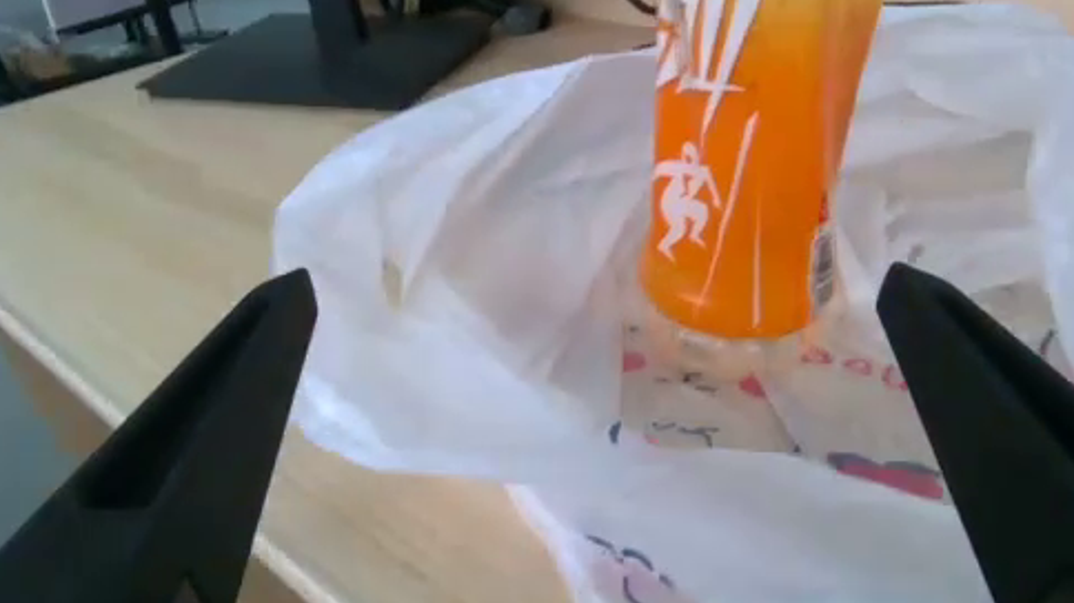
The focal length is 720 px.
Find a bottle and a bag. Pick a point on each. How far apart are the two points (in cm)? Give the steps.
Bottle: pixel (764, 131), depth: about 20.9 cm
Bag: pixel (487, 273), depth: about 25.5 cm
Gap across the image: about 9.3 cm
Depth gap = 25.5 - 20.9 = 4.6 cm
Distance = sqrt(gap across the image^2 + depth gap^2) = sqrt(9.3^2 + 4.6^2) = 10.4 cm
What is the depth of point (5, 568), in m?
0.07
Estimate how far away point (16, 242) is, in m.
0.37
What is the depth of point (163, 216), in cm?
38.4
